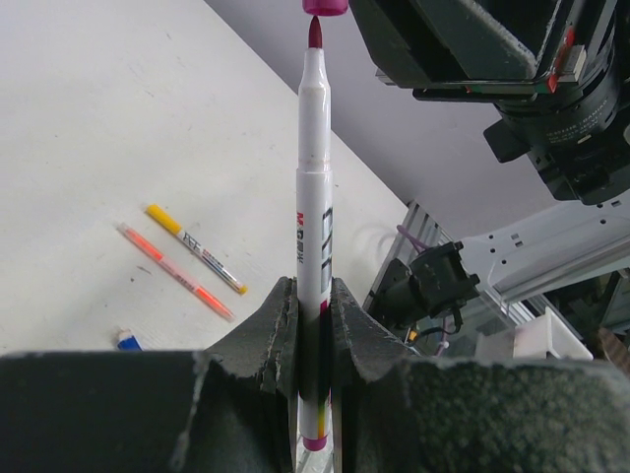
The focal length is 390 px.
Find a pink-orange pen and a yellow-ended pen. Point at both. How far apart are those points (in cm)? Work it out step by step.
Pink-orange pen: at (134, 236), depth ~ 39.5 cm
Yellow-ended pen: at (154, 211), depth ~ 42.0 cm
Difference across the image ~ 3.0 cm
Depth difference = 42.0 - 39.5 = 2.5 cm
Distance = sqrt(difference across the image**2 + depth difference**2) = sqrt(3.0**2 + 2.5**2) = 3.9 cm
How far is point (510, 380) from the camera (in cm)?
3.2
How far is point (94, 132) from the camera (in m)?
0.434
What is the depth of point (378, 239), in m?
0.660
